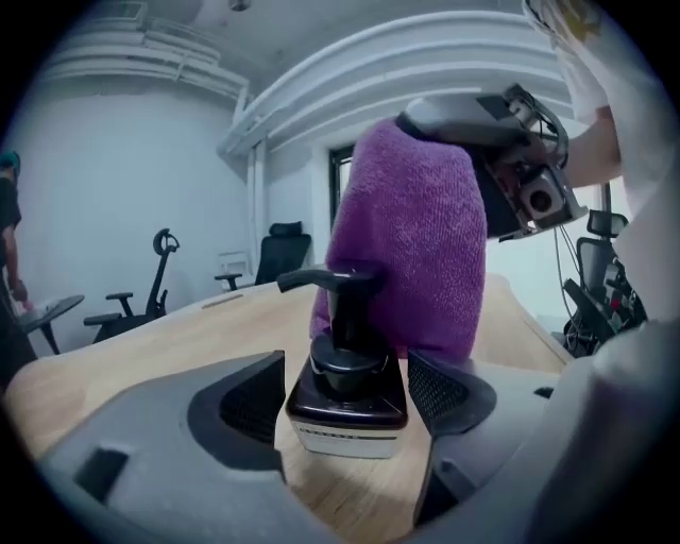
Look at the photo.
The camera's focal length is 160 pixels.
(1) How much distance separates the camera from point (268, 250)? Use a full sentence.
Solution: The distance between the lens and point (268, 250) is 141.2 centimeters.
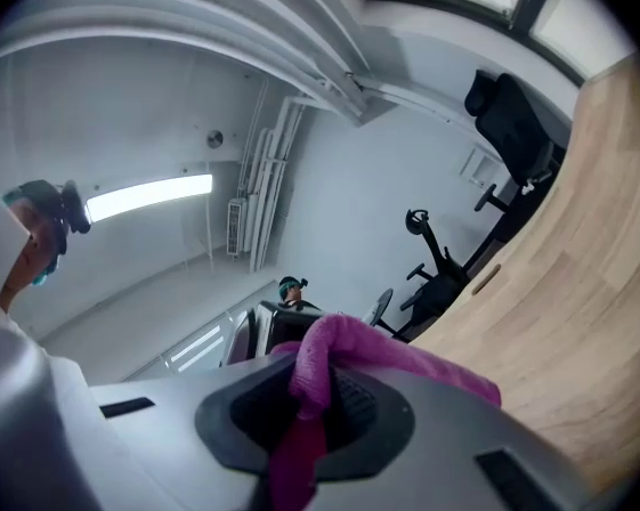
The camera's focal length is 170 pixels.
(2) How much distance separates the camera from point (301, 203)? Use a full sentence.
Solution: The distance between the lens and point (301, 203) is 249.9 centimeters.
